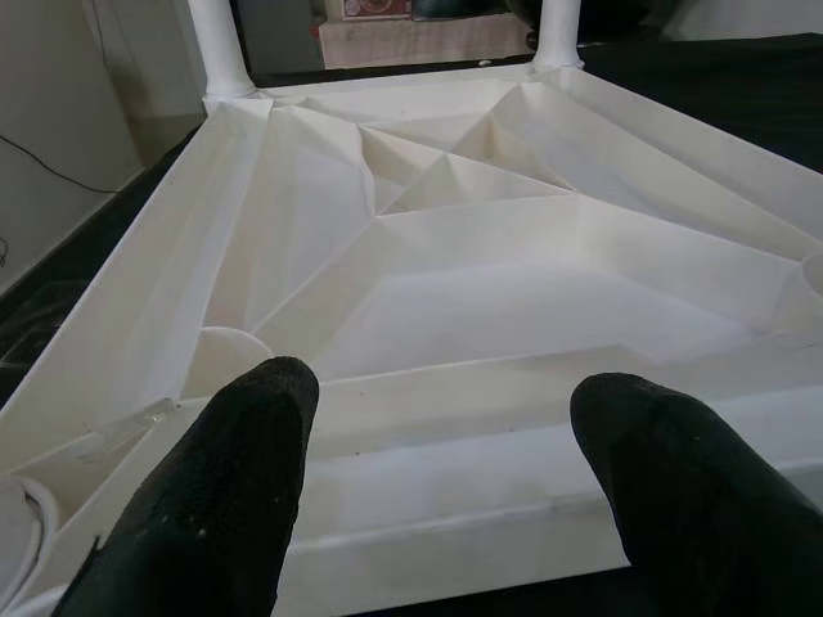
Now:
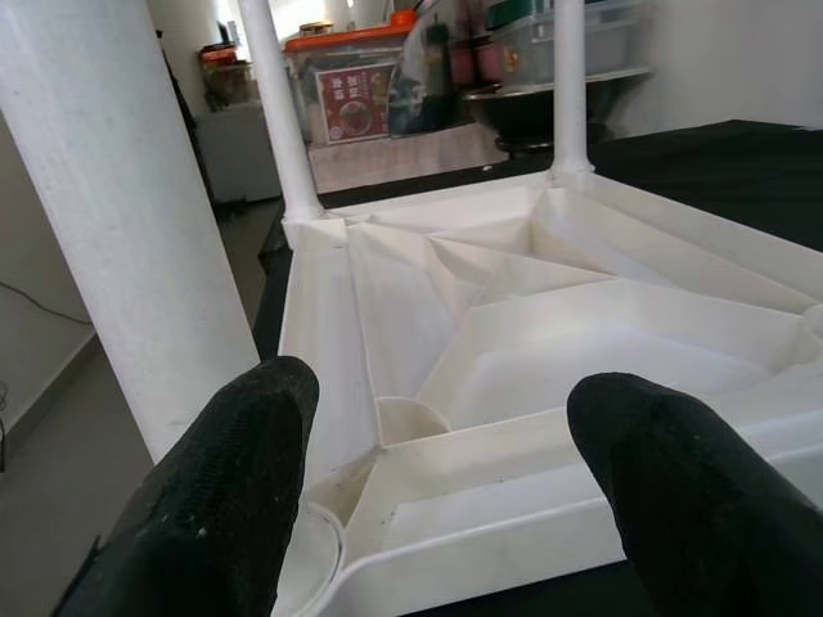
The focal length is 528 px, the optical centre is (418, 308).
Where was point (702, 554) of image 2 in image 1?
on the gripper
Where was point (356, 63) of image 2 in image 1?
out of view
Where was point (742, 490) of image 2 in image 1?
on the gripper
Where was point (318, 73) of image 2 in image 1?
out of view
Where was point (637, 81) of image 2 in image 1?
out of view
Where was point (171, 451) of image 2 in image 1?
on the gripper
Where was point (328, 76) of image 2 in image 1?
out of view
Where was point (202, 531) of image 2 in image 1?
on the gripper
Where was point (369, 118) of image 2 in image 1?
out of view
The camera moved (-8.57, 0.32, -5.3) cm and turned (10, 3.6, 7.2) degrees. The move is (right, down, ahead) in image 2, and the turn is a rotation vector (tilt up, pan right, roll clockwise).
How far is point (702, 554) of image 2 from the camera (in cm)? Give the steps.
Match in image 1: it moves with the camera, so can't triangulate
Depth by eye ≈ 6.7 cm
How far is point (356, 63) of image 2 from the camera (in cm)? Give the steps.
Match in image 1: out of view, so can't triangulate
Depth by eye ≈ 121.8 cm
